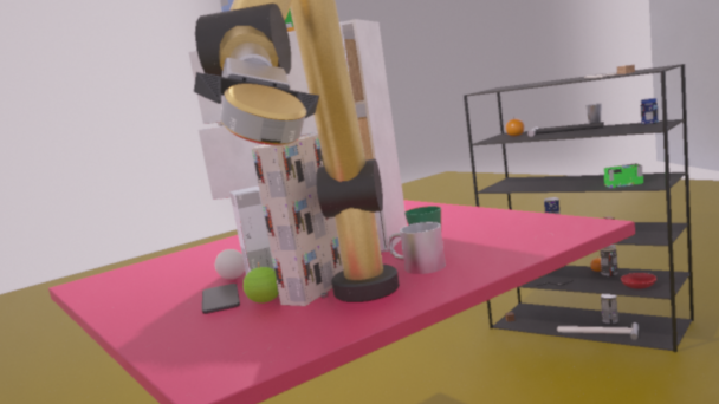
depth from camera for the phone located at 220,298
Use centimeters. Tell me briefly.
I'd estimate 125.2 centimeters.
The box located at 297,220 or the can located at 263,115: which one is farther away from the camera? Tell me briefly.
The box lies farther out.
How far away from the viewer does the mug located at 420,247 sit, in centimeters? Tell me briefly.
That's 122.3 centimeters.
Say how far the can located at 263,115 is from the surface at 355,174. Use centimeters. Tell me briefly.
About 48.0 centimeters apart.
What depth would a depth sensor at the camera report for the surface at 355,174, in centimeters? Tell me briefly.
Depth: 110.1 centimeters.
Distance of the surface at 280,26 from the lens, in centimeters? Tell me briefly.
Roughly 87.5 centimeters from the viewpoint.
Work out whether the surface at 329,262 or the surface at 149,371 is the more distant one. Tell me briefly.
The surface at 329,262 sits farther back.
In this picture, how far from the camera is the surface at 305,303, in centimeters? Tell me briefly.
The camera is 115.4 centimeters from the surface at 305,303.
